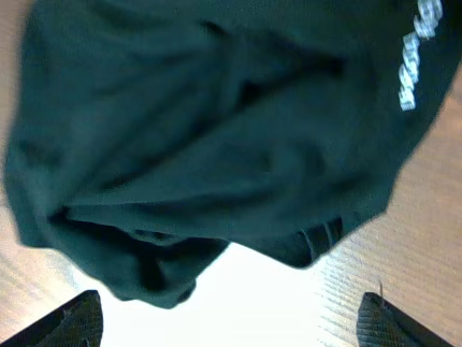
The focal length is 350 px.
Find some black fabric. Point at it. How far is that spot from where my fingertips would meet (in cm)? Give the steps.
Where the fingertips would meet: pixel (229, 319), depth ≈ 9.5 cm
Black fabric: pixel (213, 130), depth ≈ 18.2 cm
Forward = object depth − fingertip depth = 18.2 − 9.5 = 8.7 cm
Right of the fingertips ≈ -0.8 cm
Down from the fingertips ≈ -6.7 cm
Straight-line distance = √(forward² + right² + down²) = √(8.7² + (-0.8)² + (-6.7)²) = 11.0 cm
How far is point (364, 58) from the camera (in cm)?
16.9
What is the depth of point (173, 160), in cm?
18.4
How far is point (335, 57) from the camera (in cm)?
17.2
